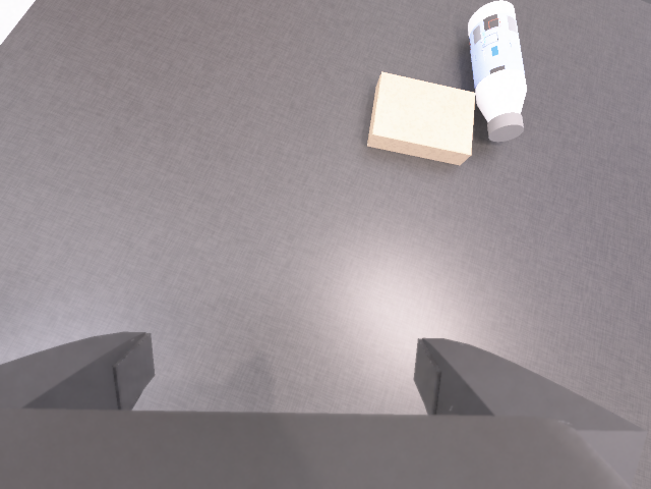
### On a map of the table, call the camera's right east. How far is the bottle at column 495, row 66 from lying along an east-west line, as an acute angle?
90°

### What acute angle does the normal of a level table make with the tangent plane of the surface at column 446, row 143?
89°

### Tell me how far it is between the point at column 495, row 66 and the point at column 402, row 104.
3.8in

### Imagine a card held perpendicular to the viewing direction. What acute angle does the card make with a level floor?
14°

